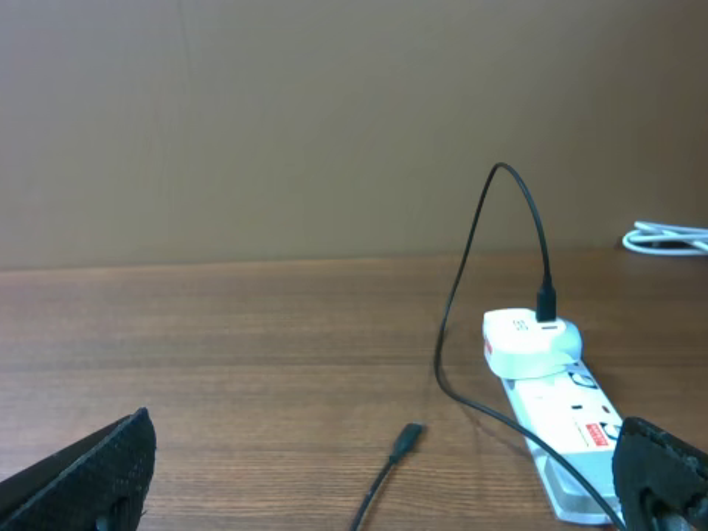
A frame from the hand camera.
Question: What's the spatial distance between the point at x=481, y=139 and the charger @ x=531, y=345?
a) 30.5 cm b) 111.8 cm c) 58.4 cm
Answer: a

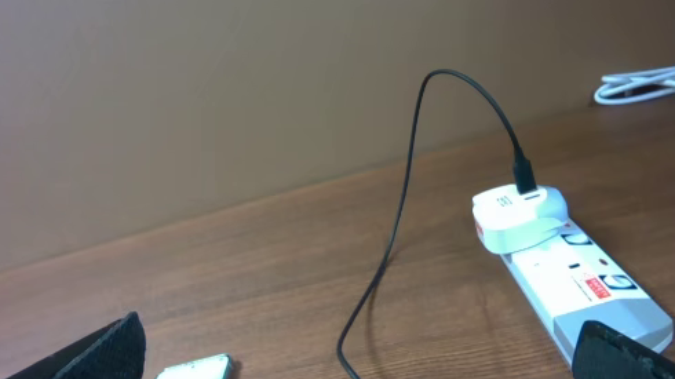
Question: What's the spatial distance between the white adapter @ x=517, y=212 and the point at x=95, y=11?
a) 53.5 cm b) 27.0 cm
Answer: a

